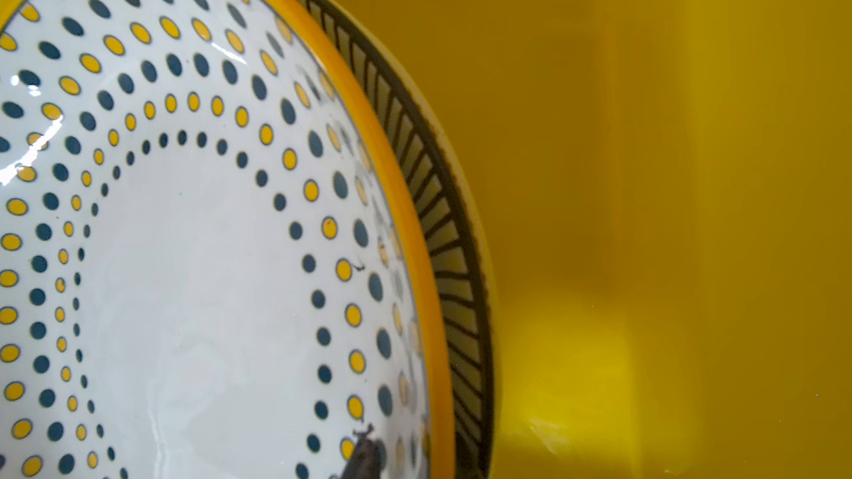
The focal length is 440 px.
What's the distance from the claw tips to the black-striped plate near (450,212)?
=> That's about 51 millimeters.
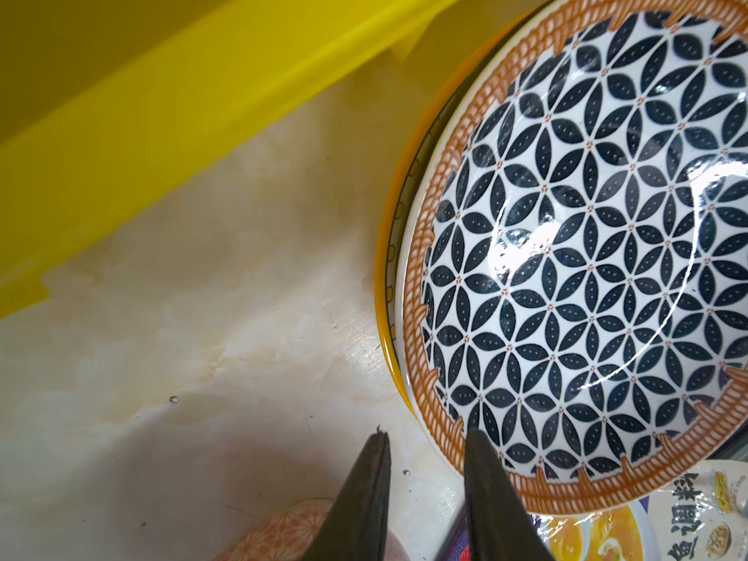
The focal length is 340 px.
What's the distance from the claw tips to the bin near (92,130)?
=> That's about 94 millimeters.
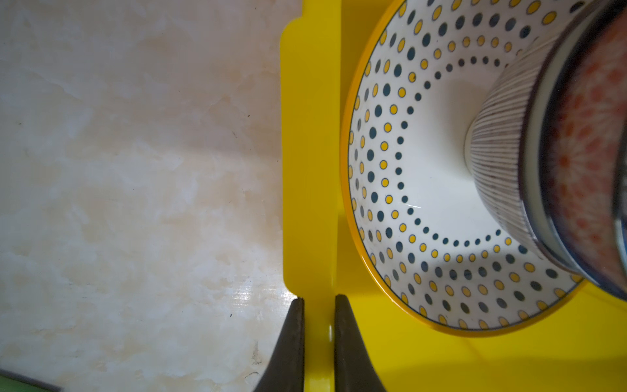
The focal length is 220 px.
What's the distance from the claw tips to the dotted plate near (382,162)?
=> That's about 101 millimeters.
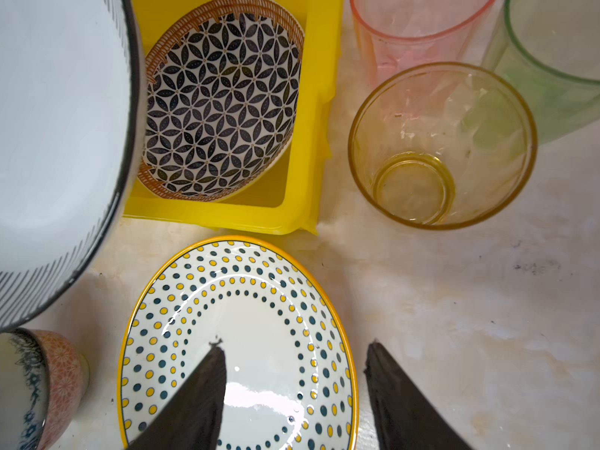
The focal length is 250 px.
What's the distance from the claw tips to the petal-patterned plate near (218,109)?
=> That's about 254 millimeters.
